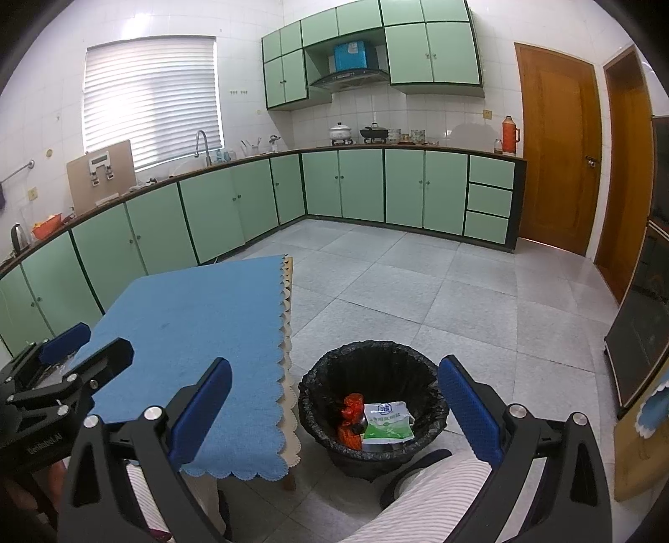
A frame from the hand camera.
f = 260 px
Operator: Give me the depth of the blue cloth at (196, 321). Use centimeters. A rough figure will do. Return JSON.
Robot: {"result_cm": 47}
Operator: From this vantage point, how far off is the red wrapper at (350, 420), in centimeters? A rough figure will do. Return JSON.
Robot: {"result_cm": 62}
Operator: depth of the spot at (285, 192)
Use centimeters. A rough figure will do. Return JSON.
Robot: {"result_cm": 248}
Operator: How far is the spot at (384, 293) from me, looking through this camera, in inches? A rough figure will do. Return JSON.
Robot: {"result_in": 57}
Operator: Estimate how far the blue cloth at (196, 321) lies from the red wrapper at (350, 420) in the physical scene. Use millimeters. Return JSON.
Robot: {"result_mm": 460}
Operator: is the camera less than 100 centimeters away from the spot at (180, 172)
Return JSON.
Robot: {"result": false}
